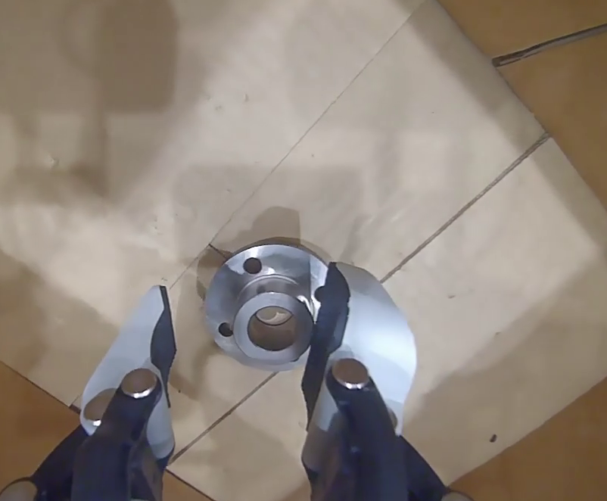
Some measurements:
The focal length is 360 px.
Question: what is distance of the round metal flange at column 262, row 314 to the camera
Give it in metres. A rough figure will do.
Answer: approximately 0.14 metres

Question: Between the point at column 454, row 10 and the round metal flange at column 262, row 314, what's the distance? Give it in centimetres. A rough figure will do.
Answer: approximately 12 centimetres

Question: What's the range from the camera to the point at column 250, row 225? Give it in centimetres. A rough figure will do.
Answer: approximately 14 centimetres

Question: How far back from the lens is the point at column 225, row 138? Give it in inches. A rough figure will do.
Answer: approximately 5 inches

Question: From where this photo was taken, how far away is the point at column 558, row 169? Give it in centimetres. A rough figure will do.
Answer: approximately 14 centimetres

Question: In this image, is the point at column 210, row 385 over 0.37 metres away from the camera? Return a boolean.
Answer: false

